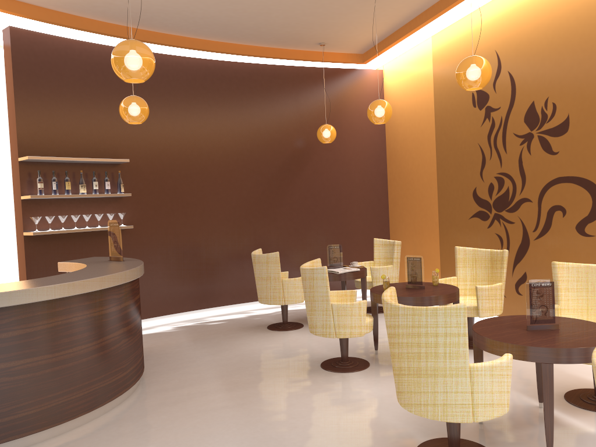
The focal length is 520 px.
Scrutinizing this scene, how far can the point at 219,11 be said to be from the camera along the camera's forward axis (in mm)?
6350

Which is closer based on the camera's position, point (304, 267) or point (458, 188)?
point (304, 267)

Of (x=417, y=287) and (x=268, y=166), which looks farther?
(x=268, y=166)

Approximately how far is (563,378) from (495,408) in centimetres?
197

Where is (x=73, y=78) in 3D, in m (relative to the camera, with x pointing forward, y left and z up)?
(6.50, 2.83, 1.83)

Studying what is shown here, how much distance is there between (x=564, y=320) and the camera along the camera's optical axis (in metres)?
3.60

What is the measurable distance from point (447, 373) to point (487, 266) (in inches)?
126

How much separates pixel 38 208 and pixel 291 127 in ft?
12.8

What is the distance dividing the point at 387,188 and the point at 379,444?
595 cm

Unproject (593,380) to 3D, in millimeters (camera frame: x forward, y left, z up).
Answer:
(4287, -2453, -1308)

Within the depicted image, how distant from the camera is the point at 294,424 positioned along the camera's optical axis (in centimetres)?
373

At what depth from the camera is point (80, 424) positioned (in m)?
3.86

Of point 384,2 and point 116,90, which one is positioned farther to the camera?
point 116,90

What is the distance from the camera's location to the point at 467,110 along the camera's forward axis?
666cm

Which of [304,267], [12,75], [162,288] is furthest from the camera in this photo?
[162,288]

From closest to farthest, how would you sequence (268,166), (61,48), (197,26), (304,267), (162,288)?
(304,267), (61,48), (197,26), (162,288), (268,166)

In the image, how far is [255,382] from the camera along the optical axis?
15.2 feet

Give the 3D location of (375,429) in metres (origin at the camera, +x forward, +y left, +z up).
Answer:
(3.57, -0.54, -1.43)

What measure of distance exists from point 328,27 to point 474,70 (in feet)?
10.9

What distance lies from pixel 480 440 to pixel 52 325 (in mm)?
3019

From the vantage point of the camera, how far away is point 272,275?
6.34 metres

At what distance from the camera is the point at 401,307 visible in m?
2.90

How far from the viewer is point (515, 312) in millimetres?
6002
